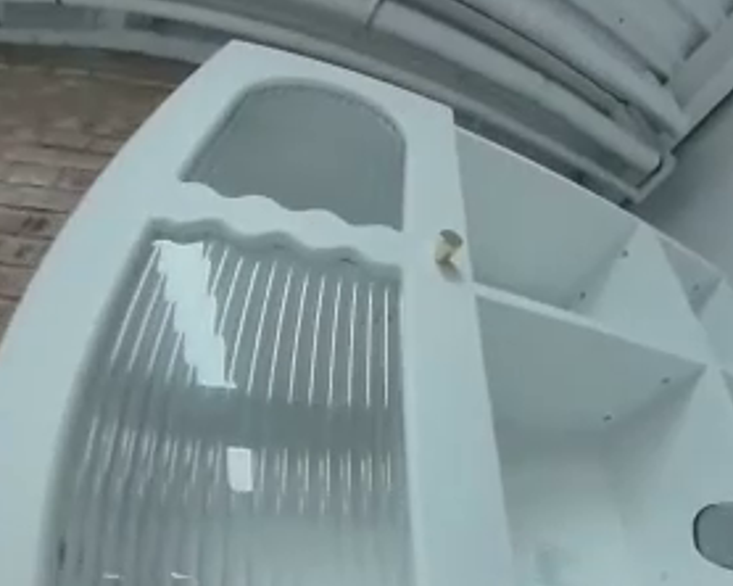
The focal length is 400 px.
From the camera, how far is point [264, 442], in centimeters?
21.8 centimeters from the camera.
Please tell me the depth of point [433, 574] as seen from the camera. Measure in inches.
Around 6.7 inches.
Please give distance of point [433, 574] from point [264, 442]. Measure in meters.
The distance is about 0.116 meters.
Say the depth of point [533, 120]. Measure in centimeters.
Close to 115.2 centimeters.
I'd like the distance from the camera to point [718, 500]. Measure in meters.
0.316 meters.
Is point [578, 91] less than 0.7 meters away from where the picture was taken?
nope
